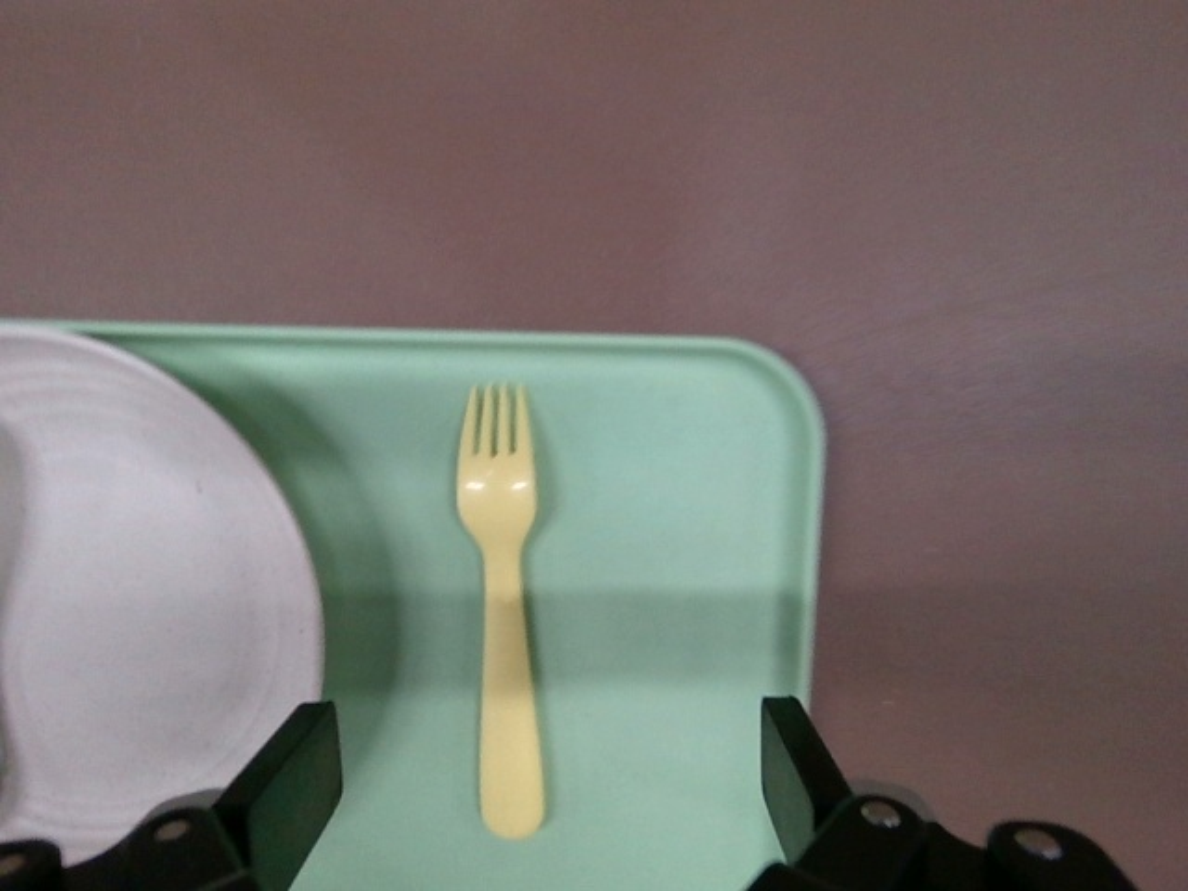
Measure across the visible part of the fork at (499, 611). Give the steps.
True span: about 15.6 cm
Opposite edges: (493, 387), (505, 836)
Apparent span = sqrt((505 - 493)^2 + (836 - 387)^2) = 449 px
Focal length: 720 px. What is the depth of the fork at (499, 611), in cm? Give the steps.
Depth = focal length * true span / apparent span = 720 * 15.6 / 449 = 25.0 cm
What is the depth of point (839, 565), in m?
0.24
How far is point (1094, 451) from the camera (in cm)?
23.5
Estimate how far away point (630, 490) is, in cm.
24.0
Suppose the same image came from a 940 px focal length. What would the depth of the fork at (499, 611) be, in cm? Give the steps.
Depth = focal length * true span / apparent span = 940 * 15.6 / 449 = 32.7 cm
